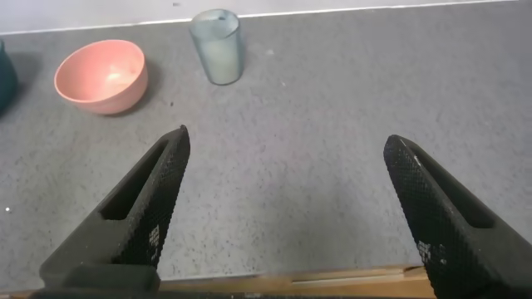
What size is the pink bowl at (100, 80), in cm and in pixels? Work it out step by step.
Physical size ≈ 14.5 cm
Edge pixels: (55, 86), (146, 70)
Size in the image = √((146 - 55)² + (86 - 70)²) = 92 px
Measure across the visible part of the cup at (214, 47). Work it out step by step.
Physical size ≈ 7.5 cm
Edge pixels: (199, 53), (241, 39)
Size in the image = √((241 - 199)² + (53 - 39)²) = 44 px
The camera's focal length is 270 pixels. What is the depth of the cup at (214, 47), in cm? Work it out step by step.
Distance = focal length · physical size / size in the image = 270 · 7.5 / 44 = 46.0 cm
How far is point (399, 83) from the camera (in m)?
0.506
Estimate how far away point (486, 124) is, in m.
0.452
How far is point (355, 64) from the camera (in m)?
0.536
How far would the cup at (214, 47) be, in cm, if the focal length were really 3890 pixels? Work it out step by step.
Distance = focal length · physical size / size in the image = 3890 · 7.5 / 44 = 663.1 cm
